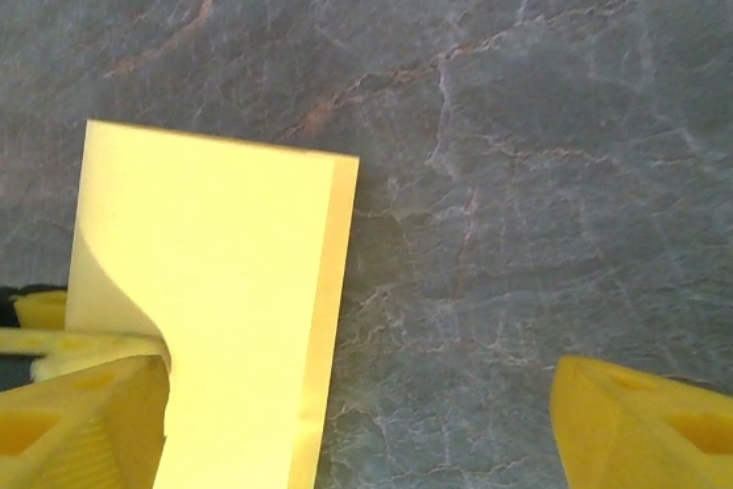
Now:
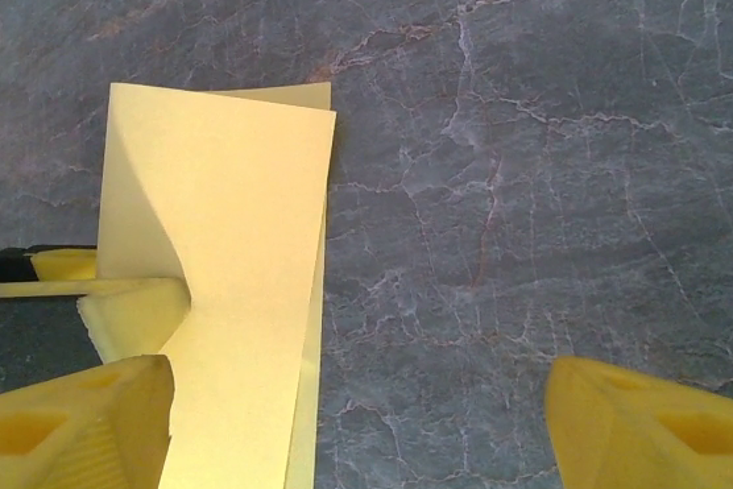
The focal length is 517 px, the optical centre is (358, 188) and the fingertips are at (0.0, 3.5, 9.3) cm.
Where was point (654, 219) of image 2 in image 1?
[604, 239]
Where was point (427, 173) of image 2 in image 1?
[412, 199]
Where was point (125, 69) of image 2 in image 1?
[139, 103]
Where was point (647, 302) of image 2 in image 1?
[600, 310]
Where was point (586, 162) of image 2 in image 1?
[547, 190]
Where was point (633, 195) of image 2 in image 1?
[586, 219]
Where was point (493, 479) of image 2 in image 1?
[472, 470]
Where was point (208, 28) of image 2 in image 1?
[217, 68]
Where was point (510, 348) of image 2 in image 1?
[485, 353]
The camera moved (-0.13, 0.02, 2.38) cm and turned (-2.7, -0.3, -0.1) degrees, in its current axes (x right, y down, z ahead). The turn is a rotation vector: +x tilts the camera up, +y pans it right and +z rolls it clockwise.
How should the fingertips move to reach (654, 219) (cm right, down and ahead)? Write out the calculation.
Same point in image 1: (604, 239)
Lens distortion: small
Without the rotation = (604, 239) rotated by (2.7, 0.3, 0.1) degrees = (606, 215)
Disparity in x = 606 − 654 = -48 px
Pixels from centre = 606 − 358 = 248 px
Depth = (focal length × move right − pixels from centre × move ahead) / disparity = (517 × (-0.13) − 248 × 2.38) / (-48) = (-67.21 − 590.24) / (-48) = -657.45 / (-48) = 13.7 cm
Right of the camera = (x − centre x) × depth / focal length = (654 − 358) × 13.7 / 517 = 7.8 cm
Down from the camera = (y − centre y) × depth / focal length = (219 − 188) × 13.7 / 517 = 0.8 cm
From the fingertips = (right, down, depth) − fingertips = (7.8, 0.8, 13.7) − (0.0, 3.5, 9.3) = (7.8, -2.7, 4.4) cm
Is that point where the fingertips would close? no
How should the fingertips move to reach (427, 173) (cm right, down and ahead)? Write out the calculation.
Same point in image 1: (412, 199)
Lens distortion: small
Without the rotation = (412, 199) rotated by (2.7, 0.3, 0.1) degrees = (415, 175)
Disparity in x = 415 − 427 = -12 px
Pixels from centre = 415 − 358 = 57 px
Depth = (focal length × move right − pixels from centre × move ahead) / disparity = (517 × (-0.13) − 57 × 2.38) / (-12) = (-67.21 − 135.66) / (-12) = -202.87 / (-12) = 16.9 cm
Right of the camera = (x − centre x) × depth / focal length = (427 − 358) × 16.9 / 517 = 2.3 cm
Down from the camera = (y − centre y) × depth / focal length = (173 − 188) × 16.9 / 517 = -0.5 cm
From the fingertips = (right, down, depth) − fingertips = (2.3, -0.5, 16.9) − (0.0, 3.5, 9.3) = (2.3, -4.0, 7.6) cm
Is that point where the fingertips would close? no
